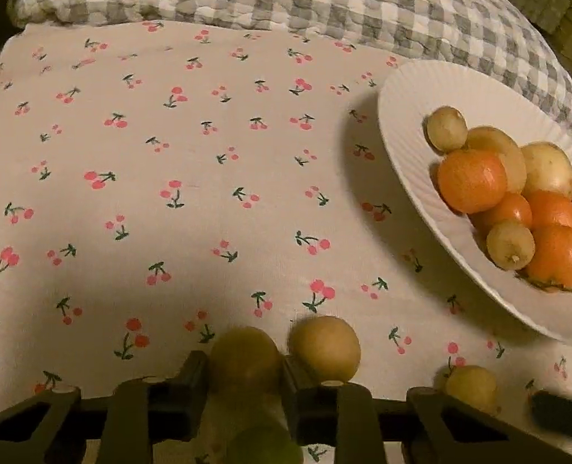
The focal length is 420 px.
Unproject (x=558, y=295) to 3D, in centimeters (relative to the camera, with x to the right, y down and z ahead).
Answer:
(16.0, 3.2, 20.1)

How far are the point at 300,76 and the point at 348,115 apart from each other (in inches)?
1.81

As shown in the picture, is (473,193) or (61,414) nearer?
(61,414)

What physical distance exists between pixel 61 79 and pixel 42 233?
0.417 ft

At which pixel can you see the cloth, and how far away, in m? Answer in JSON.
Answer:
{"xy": [142, 221], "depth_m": 0.196}

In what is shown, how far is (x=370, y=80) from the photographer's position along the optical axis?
1.002ft

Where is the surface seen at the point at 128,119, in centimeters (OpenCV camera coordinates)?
(-9.3, -6.9, 23.2)

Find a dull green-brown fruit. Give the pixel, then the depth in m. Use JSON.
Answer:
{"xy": [247, 358], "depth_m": 0.140}

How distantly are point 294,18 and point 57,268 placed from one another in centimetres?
26.1

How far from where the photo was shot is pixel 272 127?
0.251 metres

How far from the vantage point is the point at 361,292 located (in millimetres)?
200

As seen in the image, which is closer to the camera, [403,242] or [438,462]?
[438,462]

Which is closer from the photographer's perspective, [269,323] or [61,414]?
[61,414]

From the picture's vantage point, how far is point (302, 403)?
0.100 metres

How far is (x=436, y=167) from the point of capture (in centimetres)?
23.3

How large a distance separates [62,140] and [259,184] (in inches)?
4.67

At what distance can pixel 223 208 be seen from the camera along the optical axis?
210 mm

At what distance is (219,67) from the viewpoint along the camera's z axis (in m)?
0.271

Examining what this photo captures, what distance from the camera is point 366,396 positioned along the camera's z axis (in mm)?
91
